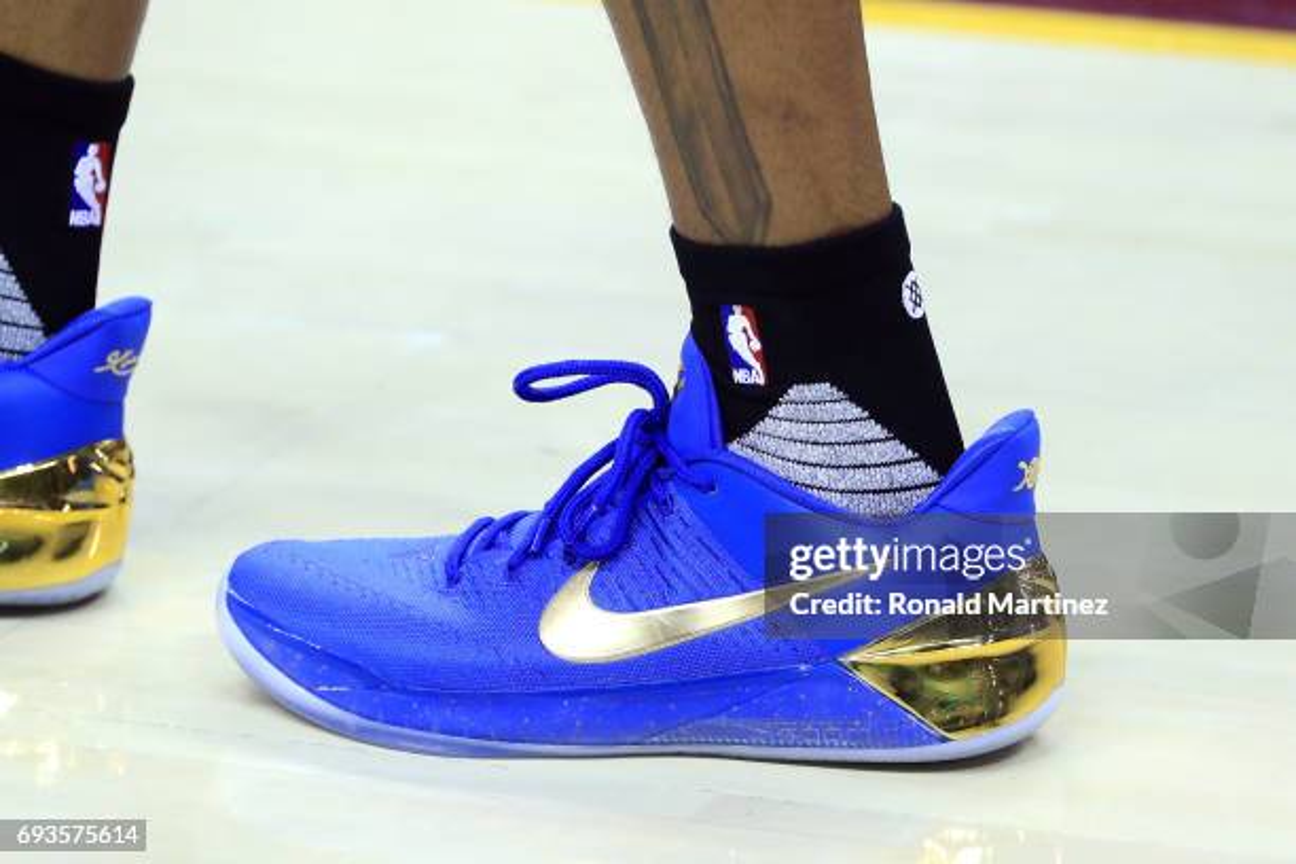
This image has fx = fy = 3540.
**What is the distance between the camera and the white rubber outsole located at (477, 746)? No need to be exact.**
135 centimeters

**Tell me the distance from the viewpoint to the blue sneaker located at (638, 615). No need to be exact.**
134 centimeters

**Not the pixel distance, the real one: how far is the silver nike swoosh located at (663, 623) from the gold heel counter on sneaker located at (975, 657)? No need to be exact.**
12 centimeters

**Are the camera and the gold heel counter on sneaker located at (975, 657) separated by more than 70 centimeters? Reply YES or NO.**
YES

